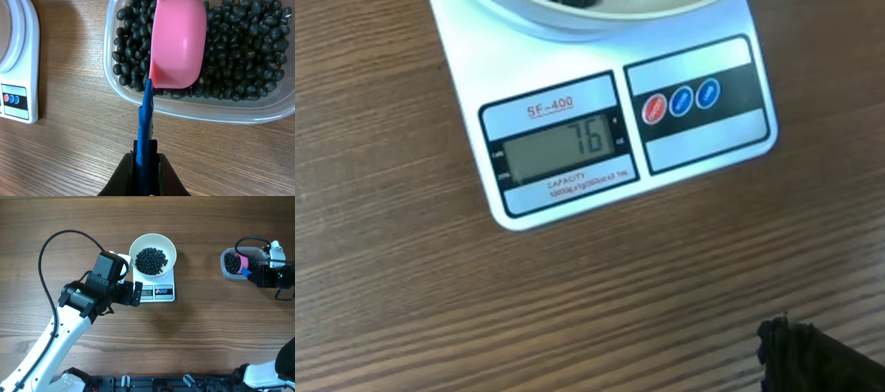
gripper tip distance to the display at [560, 152] (centimeters):
17.2
